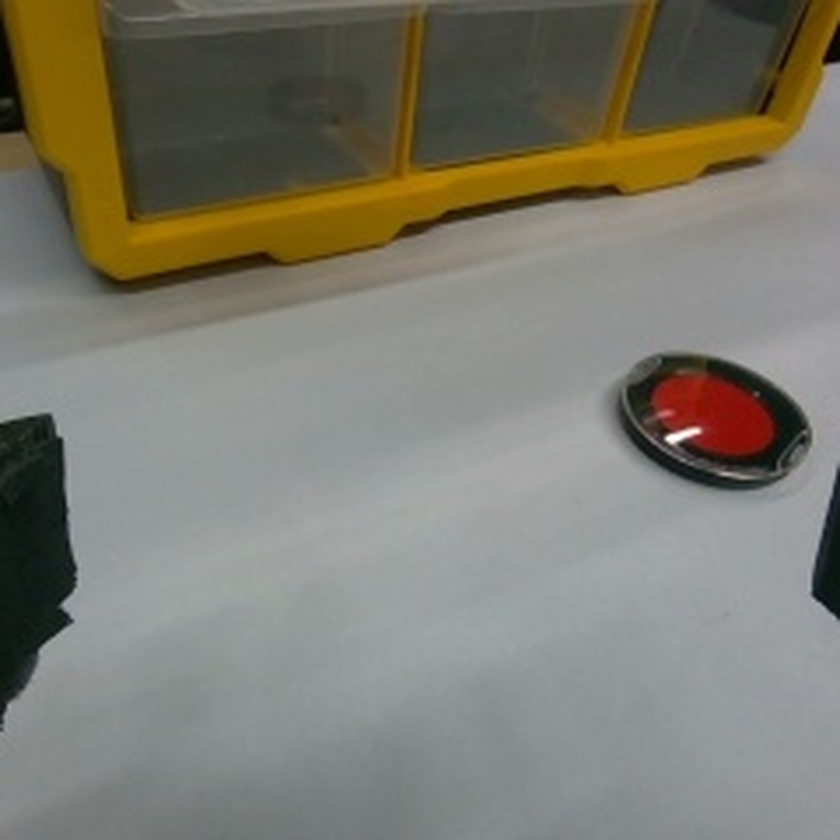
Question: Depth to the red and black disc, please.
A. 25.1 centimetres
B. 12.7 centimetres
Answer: A

